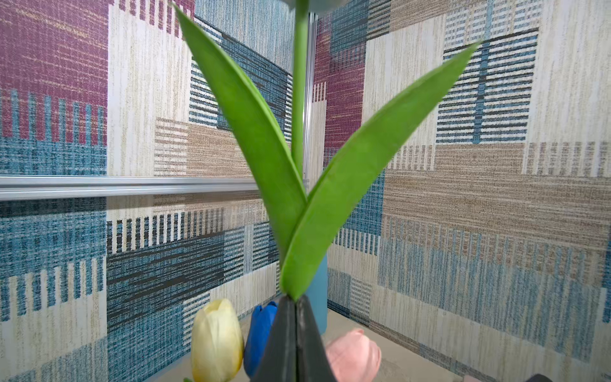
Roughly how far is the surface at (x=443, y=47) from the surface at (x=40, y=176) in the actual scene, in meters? ~0.827 meters
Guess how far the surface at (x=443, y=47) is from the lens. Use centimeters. ~53.4 centimeters
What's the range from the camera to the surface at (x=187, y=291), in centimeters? ~52.6 centimeters
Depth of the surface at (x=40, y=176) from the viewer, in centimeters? ~29.9 centimeters
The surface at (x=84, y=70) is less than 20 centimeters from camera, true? No
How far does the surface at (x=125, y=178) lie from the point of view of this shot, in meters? ~0.364 meters
